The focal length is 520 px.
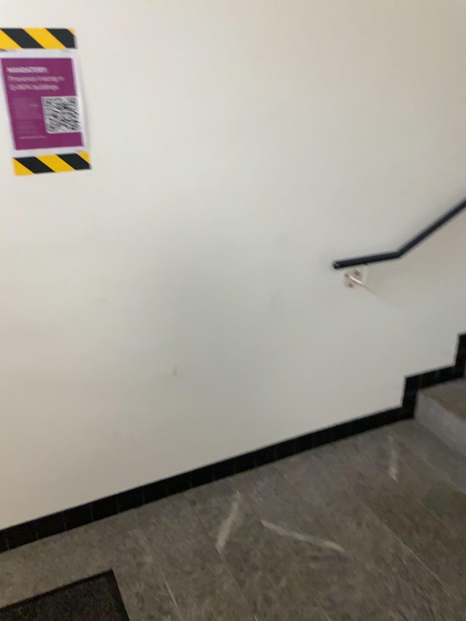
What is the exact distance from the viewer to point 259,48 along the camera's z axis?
5.38ft

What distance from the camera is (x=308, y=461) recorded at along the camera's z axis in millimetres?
2252

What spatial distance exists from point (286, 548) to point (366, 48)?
1.77m

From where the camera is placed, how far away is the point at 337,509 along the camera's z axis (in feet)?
6.53

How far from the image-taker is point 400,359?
242cm

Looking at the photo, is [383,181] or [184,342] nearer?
[184,342]

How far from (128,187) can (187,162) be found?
0.67 feet

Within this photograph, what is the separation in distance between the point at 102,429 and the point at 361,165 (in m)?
1.37

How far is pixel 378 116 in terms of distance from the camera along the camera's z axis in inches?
75.6

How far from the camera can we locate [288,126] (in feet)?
5.82

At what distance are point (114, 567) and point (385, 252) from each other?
1534mm

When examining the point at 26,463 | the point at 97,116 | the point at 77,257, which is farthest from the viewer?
the point at 26,463

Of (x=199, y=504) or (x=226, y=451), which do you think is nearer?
(x=199, y=504)

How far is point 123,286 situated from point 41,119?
0.56 metres

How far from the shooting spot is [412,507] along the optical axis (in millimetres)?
1994

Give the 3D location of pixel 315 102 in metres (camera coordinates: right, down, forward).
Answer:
(0.29, -0.70, 1.79)

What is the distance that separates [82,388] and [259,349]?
0.69m

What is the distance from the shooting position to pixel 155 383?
1.88 metres

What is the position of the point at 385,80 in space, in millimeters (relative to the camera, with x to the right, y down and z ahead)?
(559, -812, 1881)

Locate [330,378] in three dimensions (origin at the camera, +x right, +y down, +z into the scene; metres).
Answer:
(0.43, 0.33, 2.27)

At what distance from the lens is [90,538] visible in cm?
185

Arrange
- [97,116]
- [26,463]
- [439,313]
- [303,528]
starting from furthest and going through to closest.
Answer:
[439,313]
[303,528]
[26,463]
[97,116]

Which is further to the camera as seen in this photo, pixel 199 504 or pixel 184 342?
pixel 199 504
